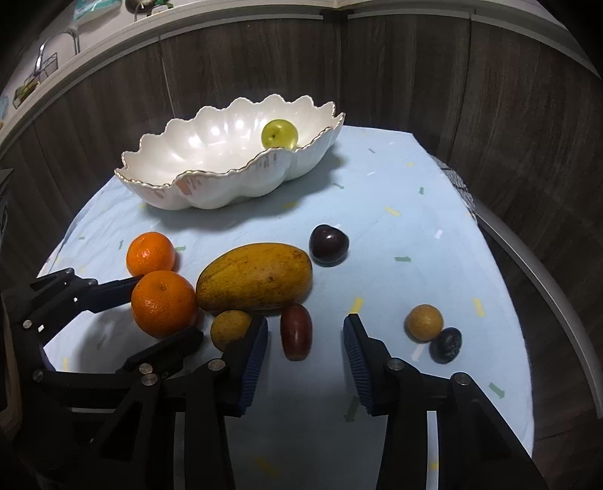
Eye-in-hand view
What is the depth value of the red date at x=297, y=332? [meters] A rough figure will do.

approximately 0.12m

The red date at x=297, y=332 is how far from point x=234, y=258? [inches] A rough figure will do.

approximately 2in

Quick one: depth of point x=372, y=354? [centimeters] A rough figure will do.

approximately 8cm

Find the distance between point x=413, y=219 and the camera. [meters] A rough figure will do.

approximately 0.20m

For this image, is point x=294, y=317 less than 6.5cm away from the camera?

no

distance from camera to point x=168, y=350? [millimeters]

approximately 102mm

